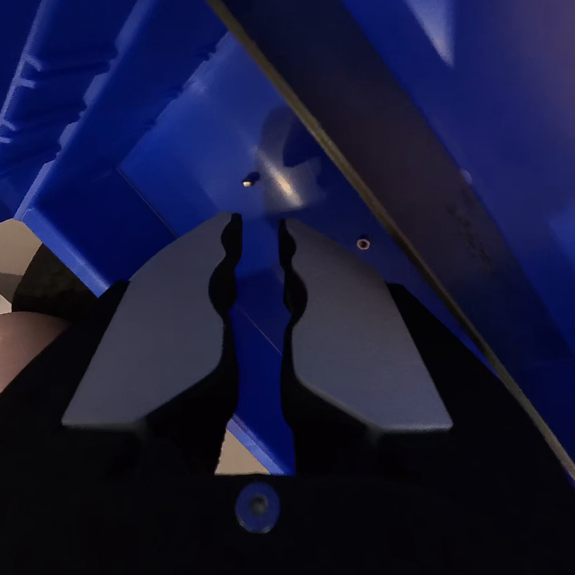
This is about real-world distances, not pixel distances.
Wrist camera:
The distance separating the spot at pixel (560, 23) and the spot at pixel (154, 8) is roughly eleven centimetres.
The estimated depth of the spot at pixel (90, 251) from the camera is sixteen centimetres.
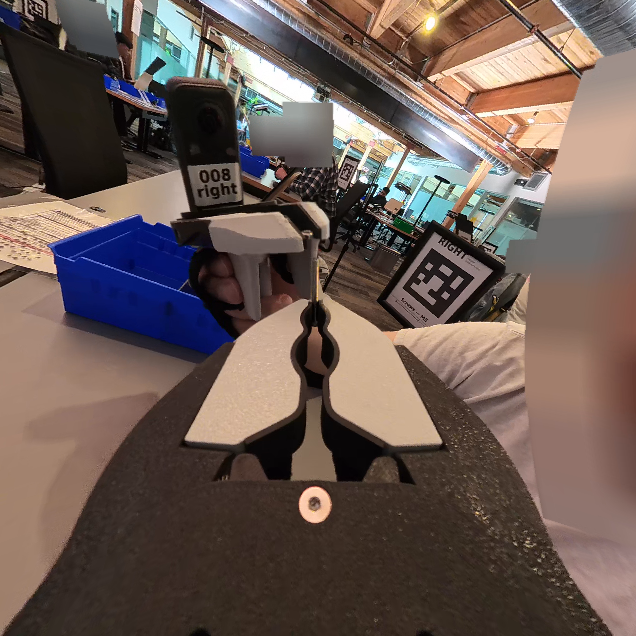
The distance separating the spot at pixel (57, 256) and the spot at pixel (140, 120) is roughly five hundred seven centimetres.
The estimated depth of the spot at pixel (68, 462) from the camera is twenty-five centimetres.
